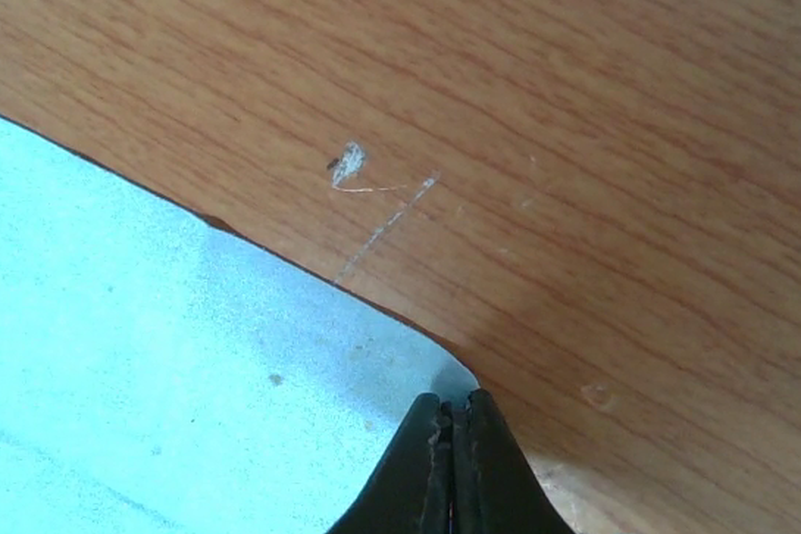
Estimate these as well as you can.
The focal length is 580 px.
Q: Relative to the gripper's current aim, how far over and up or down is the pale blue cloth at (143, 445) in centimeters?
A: 6.0 centimeters left and 1.7 centimeters down, roughly.
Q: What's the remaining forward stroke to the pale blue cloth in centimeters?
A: Looks like 0.7 centimeters.
